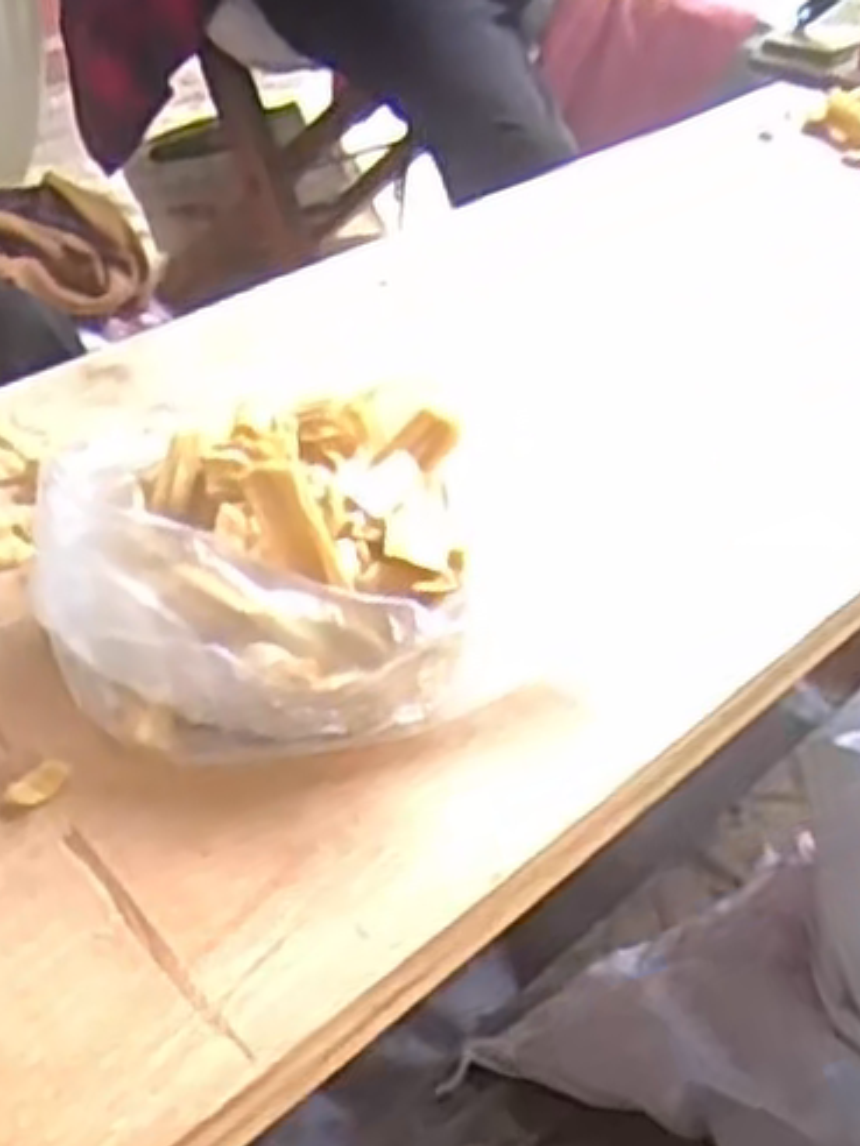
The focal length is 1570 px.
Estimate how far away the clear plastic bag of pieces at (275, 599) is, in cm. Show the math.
Edges: (30, 574), (469, 574)
True size ≈ 17.4 cm
Size in pixels = 469 - 30 = 439 px
Depth = focal length * true size / size in pixels = 1570 * 17.4 / 439 = 62.2 cm
